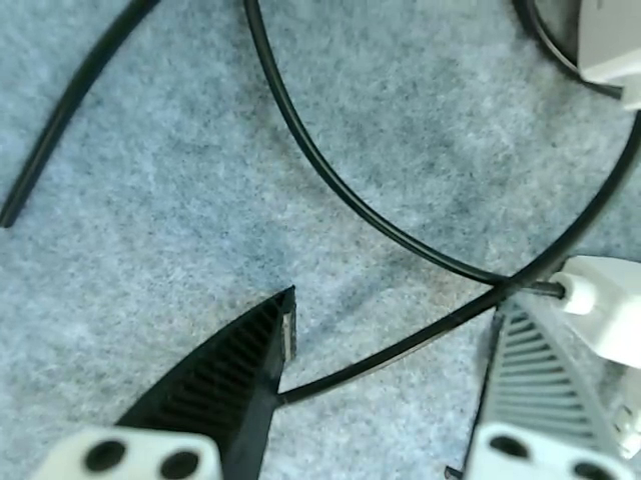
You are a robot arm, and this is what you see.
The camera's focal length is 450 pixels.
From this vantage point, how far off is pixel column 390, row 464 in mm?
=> 147 mm
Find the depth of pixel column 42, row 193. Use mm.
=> 111 mm
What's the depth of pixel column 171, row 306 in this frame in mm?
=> 123 mm
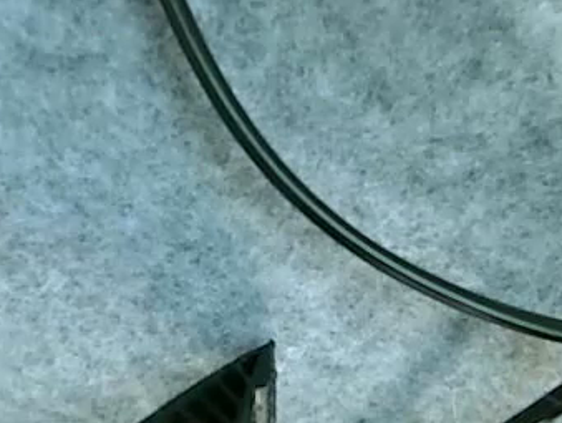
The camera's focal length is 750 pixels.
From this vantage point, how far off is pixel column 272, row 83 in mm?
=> 114 mm
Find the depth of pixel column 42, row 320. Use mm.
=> 121 mm
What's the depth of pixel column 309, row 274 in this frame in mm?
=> 121 mm
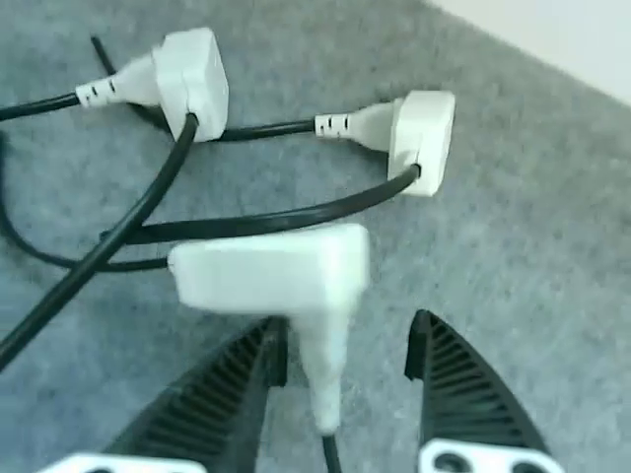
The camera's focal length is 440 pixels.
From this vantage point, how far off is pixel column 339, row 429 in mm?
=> 155 mm
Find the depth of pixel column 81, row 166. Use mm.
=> 184 mm
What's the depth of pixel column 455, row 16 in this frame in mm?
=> 237 mm
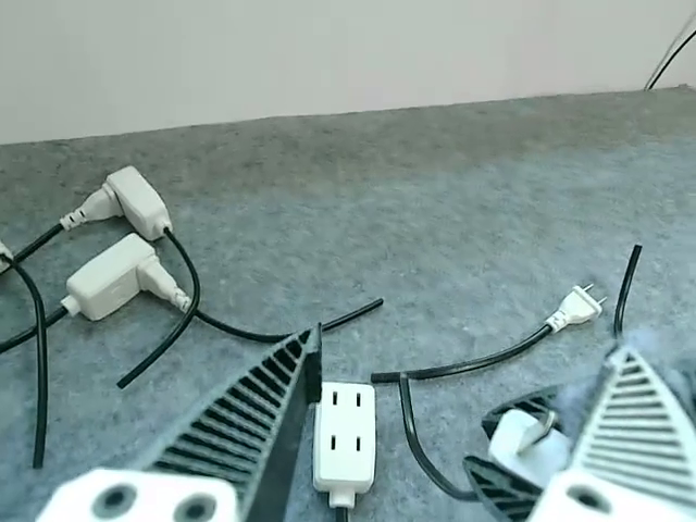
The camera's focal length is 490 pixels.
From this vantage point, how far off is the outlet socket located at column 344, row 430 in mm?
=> 253 mm
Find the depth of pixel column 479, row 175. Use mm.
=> 422 mm
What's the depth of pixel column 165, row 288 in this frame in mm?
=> 304 mm
